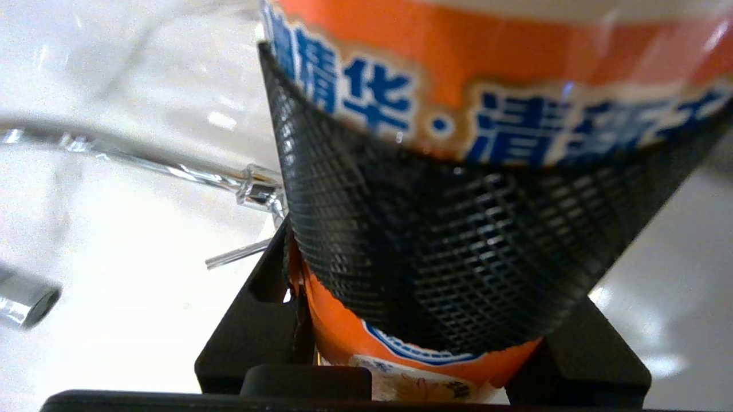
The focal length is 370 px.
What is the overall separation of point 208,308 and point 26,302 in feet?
0.684

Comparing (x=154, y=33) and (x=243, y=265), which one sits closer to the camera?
(x=154, y=33)

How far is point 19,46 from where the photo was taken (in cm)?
31.8

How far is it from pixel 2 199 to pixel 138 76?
0.212 metres

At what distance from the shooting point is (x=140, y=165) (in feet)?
1.299

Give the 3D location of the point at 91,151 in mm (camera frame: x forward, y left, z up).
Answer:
(380, 285, 62)

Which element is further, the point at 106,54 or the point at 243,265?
the point at 243,265

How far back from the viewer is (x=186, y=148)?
1.306 ft

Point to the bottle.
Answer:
(366,39)

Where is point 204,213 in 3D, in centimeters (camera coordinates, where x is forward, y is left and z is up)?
(44.5, 19.6, -0.3)

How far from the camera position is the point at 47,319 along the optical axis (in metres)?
0.463

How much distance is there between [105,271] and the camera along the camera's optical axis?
0.449 metres

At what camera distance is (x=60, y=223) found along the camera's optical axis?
41.3cm

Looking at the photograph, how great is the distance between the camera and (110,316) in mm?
478

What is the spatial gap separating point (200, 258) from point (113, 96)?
209 millimetres

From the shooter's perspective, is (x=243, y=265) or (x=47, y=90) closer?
(x=47, y=90)

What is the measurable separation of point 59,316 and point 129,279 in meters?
0.103

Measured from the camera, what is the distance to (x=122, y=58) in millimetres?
341
